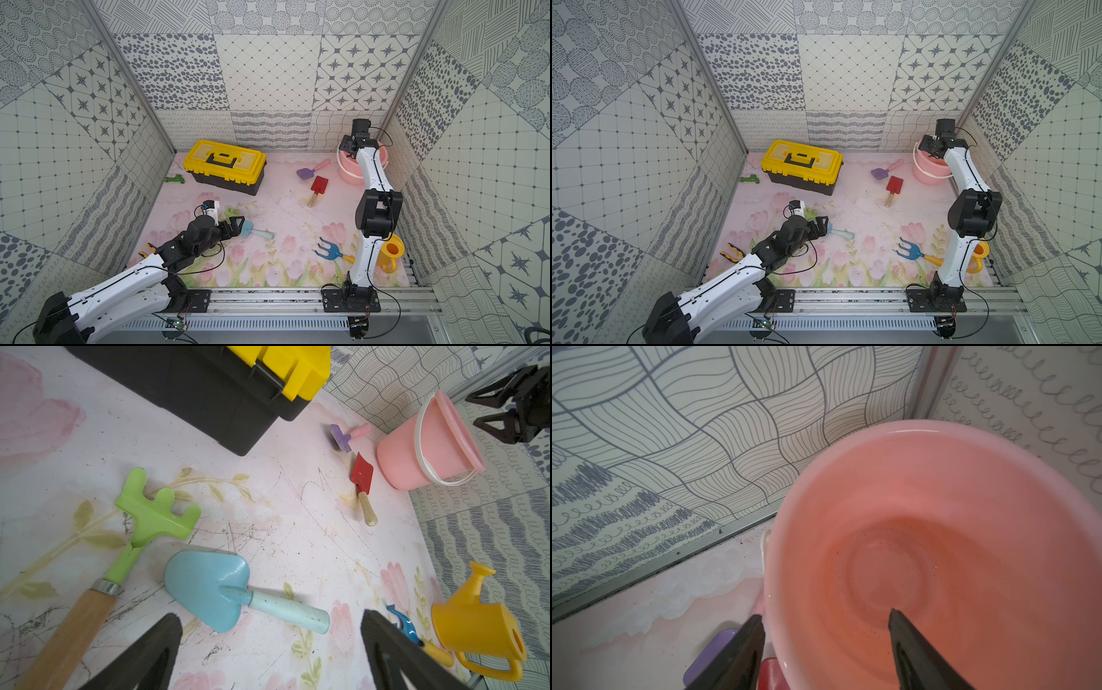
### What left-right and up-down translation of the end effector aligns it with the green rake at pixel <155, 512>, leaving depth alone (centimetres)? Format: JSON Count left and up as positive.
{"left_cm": 11.6, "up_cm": 0.2}

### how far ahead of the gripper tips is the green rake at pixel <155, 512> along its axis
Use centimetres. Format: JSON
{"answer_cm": 10.9}

